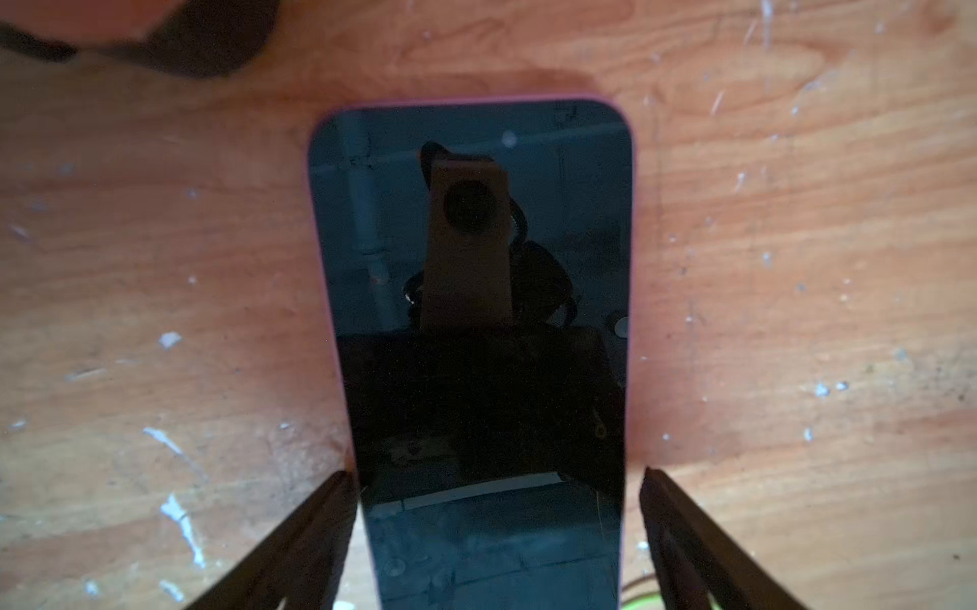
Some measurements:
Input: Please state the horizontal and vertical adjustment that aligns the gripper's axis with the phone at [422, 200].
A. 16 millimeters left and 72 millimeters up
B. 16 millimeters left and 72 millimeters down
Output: A. 16 millimeters left and 72 millimeters up
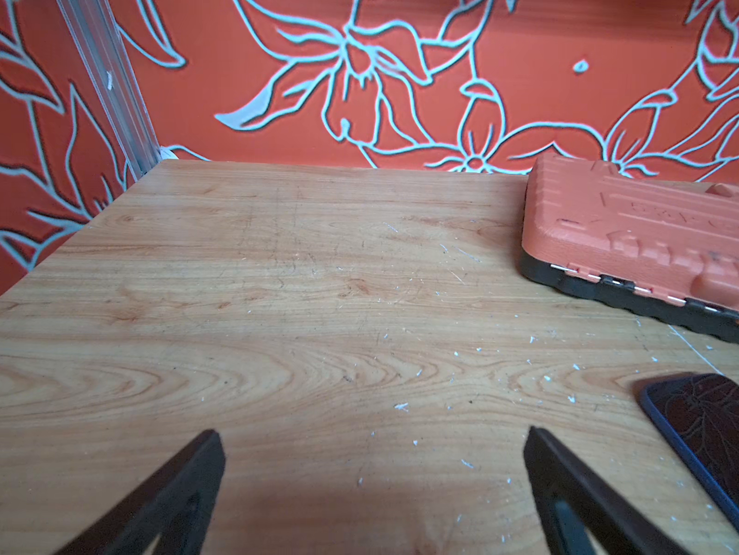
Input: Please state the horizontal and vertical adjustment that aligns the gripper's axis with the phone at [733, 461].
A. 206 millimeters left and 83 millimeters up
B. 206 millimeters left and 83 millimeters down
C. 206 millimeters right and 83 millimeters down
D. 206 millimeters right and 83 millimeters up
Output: C. 206 millimeters right and 83 millimeters down
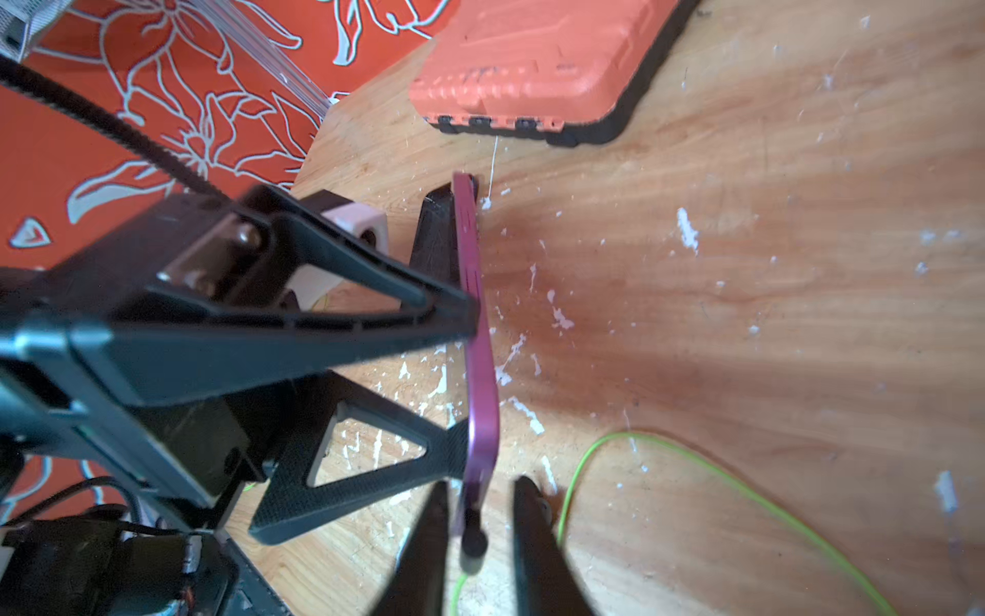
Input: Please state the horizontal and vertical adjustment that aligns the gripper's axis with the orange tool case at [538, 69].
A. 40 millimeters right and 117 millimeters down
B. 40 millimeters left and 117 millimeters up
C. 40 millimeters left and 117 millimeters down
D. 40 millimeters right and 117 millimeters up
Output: D. 40 millimeters right and 117 millimeters up
